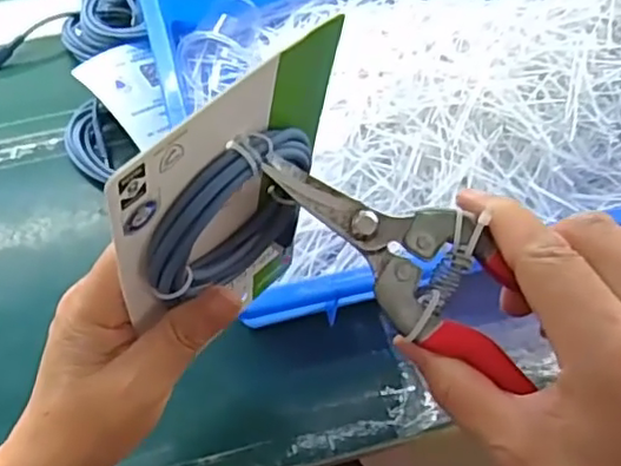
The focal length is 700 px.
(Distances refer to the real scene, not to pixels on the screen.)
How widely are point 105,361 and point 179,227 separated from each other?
73 mm

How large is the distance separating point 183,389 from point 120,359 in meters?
0.175

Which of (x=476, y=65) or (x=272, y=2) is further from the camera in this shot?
(x=272, y=2)

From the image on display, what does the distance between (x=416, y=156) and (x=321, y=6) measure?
6.46 inches

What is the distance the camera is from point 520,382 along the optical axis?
239 millimetres

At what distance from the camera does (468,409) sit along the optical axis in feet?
0.778

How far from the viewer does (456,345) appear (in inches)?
9.55

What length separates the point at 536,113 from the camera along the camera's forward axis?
0.474 metres

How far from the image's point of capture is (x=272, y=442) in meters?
0.424

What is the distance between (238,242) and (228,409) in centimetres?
17.6

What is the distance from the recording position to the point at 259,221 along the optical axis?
29.4 centimetres

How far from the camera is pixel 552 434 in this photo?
8.82 inches

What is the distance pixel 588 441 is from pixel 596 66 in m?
0.354

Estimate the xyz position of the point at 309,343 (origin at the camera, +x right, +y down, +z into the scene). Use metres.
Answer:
(-0.001, 0.074, 0.456)

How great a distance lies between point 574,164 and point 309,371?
0.723 ft

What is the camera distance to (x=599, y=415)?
211 millimetres

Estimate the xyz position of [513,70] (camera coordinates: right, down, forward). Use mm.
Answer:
(134, -107, 484)

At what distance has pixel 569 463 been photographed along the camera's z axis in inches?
8.56

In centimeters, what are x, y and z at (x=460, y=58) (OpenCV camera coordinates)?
(10.0, -11.7, 48.9)
